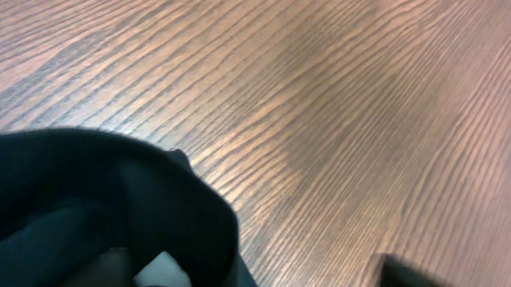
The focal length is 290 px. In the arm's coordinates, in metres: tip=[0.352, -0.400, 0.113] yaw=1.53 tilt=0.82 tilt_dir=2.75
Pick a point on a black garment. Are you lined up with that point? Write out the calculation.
Black garment: pixel (77, 192)
Going straight down, the gripper lands at: (193, 257)
Gap right in the picture ≈ -0.075 m
Gap up in the picture ≈ 0.038 m
Picture right, in the arm's axes = (cos(yaw), sin(yaw)) = (cos(1.53), sin(1.53)) = (0.041, 0.999)
Picture up, in the arm's axes = (-sin(yaw), cos(yaw)) = (-0.999, 0.041)
Move = gap right × picture right + gap up × picture up = -0.075 × (0.041, 0.999) + 0.038 × (-0.999, 0.041) = (-0.041, -0.073) m
Goal = tip + move = (0.352, -0.400) + (-0.041, -0.073) = (0.311, -0.473) m
Length of the move = √((-0.041)² + (-0.073)²) = 0.084 m
Lined up (within 0.02 m)? 0.084 ≥ 0.02, so no
